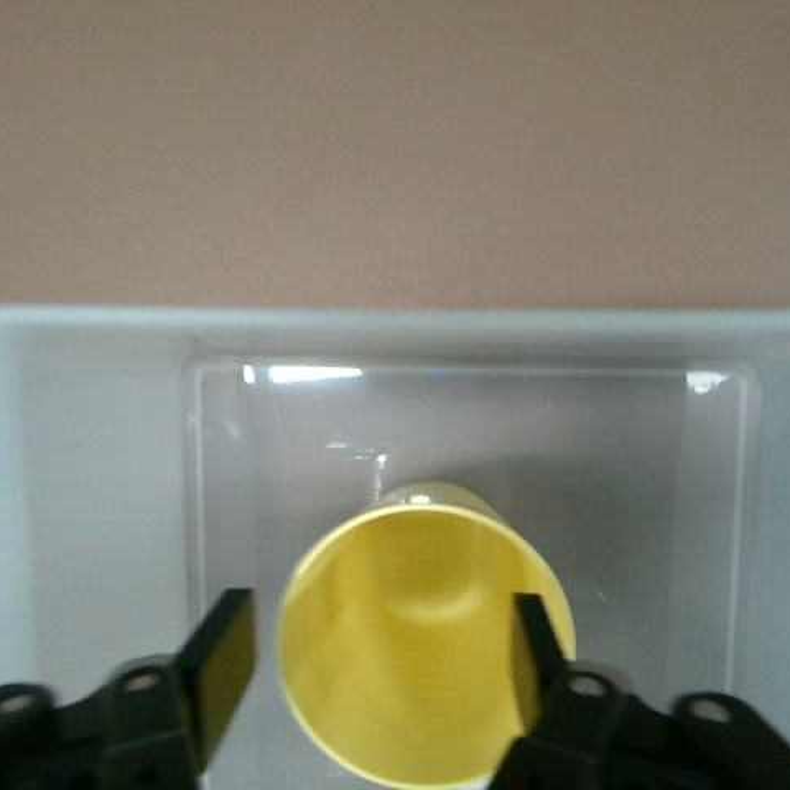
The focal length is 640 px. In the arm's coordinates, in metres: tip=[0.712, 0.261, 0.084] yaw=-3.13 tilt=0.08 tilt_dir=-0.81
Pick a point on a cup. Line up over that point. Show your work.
Cup: at (420, 650)
Spot straight below the gripper: (410, 554)
Offset right in the image ≈ 0.005 m
Offset up in the image ≈ -0.030 m
Image right, in the arm's axes = (cos(yaw), sin(yaw)) = (cos(-3.13), sin(-3.13)) = (-1.000, -0.012)
Image up, in the arm's axes = (-sin(yaw), cos(yaw)) = (0.012, -1.000)
Move = offset right * image right + offset up * image up = 0.005 * (-1.000, -0.012) + (-0.030) * (0.012, -1.000) = (-0.005, 0.030) m
Goal = tip + move = (0.712, 0.261) + (-0.005, 0.030) = (0.707, 0.291) m
Distance to move = sqrt((-0.005)^2 + 0.030^2) = 0.030 m
Lined up before moving (within 0.02 m)? 0.030 >= 0.02, so no
